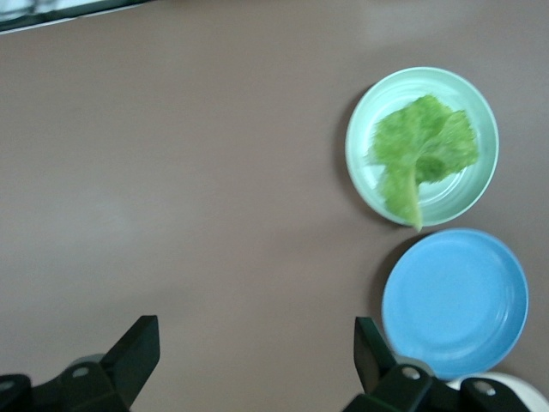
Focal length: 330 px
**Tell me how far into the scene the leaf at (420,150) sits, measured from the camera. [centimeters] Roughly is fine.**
42 centimeters.

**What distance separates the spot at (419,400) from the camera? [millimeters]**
Depth: 92 millimeters.

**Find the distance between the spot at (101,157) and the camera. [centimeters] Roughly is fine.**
That's 42 centimeters.

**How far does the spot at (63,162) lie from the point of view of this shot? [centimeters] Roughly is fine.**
About 41 centimeters from the camera.

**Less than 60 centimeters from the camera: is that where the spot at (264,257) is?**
Yes

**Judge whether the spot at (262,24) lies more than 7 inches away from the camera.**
Yes

